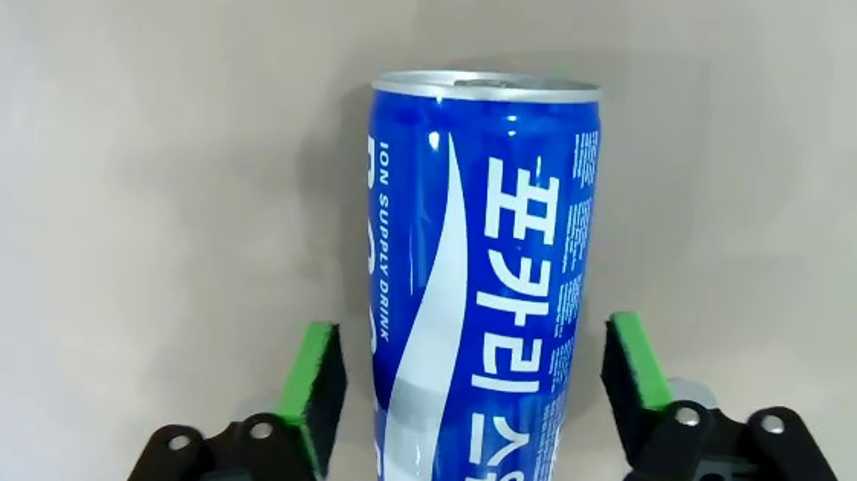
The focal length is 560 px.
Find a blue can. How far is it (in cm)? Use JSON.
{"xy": [483, 158], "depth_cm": 9.8}
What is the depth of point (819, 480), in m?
0.07
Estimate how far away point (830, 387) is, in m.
0.18
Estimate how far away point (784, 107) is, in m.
0.15
